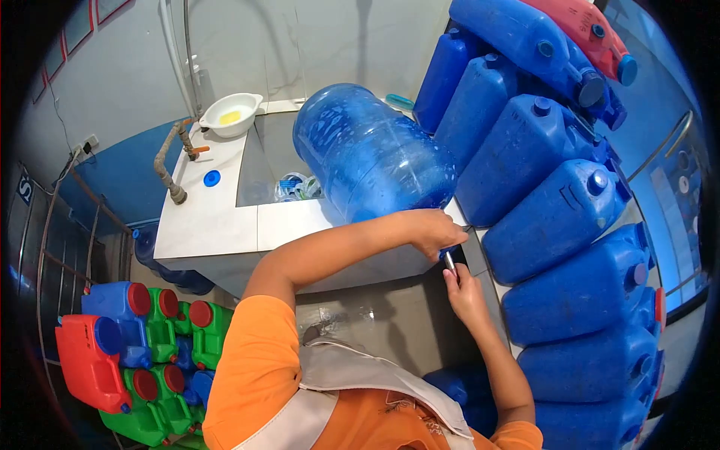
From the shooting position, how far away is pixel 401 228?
1.117 ft

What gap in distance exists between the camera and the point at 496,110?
0.435 metres

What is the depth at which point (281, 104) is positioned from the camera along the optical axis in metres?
0.758

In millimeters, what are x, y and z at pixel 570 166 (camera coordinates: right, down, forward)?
(403, -114, 309)

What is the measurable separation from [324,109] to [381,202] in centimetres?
25.0

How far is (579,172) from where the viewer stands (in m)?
0.290

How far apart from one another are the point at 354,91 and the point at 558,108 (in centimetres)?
47.0

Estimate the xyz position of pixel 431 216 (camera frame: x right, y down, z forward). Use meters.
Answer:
(0.107, -0.013, 0.364)

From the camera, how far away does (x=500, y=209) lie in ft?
1.669

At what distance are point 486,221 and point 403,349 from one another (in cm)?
100.1

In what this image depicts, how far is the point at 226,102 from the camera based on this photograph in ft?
2.014

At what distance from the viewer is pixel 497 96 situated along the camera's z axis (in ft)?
1.382

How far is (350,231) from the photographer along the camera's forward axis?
1.061ft

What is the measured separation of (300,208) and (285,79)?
1.767 feet

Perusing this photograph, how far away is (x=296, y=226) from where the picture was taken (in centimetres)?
55.4

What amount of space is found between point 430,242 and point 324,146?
10.76 inches

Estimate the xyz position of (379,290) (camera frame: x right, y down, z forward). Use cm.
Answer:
(8.9, 42.3, 143.8)

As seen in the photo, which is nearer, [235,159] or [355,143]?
[355,143]

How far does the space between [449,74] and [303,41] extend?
0.504m
